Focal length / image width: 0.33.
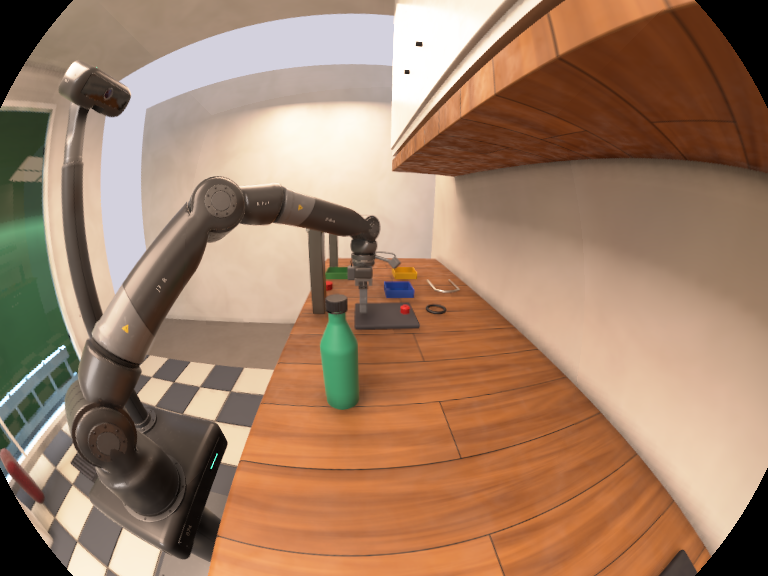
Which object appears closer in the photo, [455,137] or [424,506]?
[424,506]

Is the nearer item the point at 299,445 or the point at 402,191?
the point at 299,445

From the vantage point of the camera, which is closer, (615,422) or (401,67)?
(615,422)

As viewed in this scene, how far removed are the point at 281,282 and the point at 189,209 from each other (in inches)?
89.64

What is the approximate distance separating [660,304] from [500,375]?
36.2 cm

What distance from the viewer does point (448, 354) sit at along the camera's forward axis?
0.58 metres

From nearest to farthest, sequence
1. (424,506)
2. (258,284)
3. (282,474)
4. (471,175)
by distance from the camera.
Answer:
(424,506)
(282,474)
(471,175)
(258,284)

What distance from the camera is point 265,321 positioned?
102.20 inches

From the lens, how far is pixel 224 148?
1.93 metres

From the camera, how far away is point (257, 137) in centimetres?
195.2

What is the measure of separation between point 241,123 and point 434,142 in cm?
240.1

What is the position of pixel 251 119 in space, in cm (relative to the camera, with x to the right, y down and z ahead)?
(-129.1, -164.1, 187.5)

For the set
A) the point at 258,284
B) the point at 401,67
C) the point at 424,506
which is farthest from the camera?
the point at 258,284

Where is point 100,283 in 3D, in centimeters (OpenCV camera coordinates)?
(-256.2, -4.1, 127.2)

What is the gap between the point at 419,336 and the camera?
656 millimetres

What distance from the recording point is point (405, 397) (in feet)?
1.45

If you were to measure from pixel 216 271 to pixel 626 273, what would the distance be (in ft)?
9.97

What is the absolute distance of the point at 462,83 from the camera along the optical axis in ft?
1.08

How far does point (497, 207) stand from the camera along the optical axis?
0.81 meters

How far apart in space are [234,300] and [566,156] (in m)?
2.94

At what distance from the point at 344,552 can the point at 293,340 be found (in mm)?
503

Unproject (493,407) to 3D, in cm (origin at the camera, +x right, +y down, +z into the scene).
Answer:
(20.1, 22.0, 40.5)

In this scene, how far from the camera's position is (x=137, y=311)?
23.5 cm
